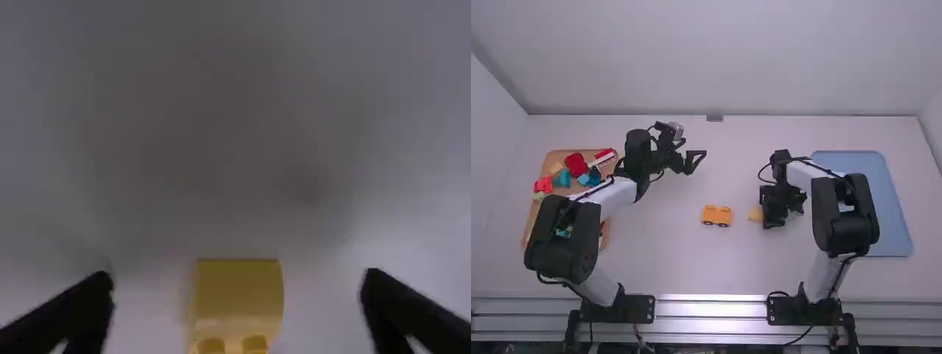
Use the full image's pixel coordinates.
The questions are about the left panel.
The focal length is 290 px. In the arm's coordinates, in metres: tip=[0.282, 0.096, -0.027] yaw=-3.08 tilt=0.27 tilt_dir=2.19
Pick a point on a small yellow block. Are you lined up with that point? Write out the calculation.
Small yellow block: pixel (237, 298)
Where the gripper would land: (234, 263)
Error right in the picture ≈ 0.000 m
Error up in the picture ≈ -0.008 m
Picture right, in the arm's axes = (cos(yaw), sin(yaw)) = (cos(-3.08), sin(-3.08)) = (-0.998, -0.062)
Picture up, in the arm's axes = (-sin(yaw), cos(yaw)) = (0.062, -0.998)
Move = error right × picture right + error up × picture up = 0.000 × (-0.998, -0.062) + (-0.008) × (0.062, -0.998) = (0.000, 0.008) m
Goal = tip + move = (0.282, 0.096) + (0.000, 0.008) = (0.282, 0.104) m
Distance to move = √(0.000² + 0.008²) = 0.008 m
Lined up (within 0.02 m)? 0.008 < 0.02, so yes
